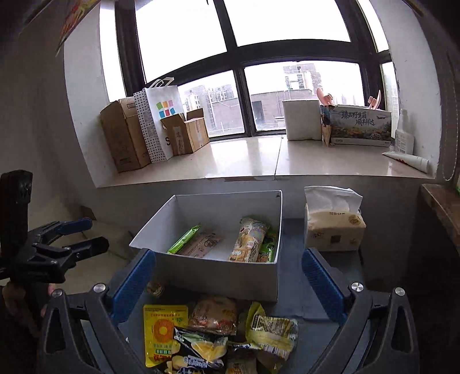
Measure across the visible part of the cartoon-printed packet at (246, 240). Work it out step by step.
Actual size ≈ 5.5 cm
Endpoints: (236, 238), (261, 245)
Apparent size = √((261 - 236)² + (245 - 238)²) = 26 px
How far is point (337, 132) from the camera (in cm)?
56.2
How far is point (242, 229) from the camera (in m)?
0.40
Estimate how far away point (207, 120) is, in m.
1.01
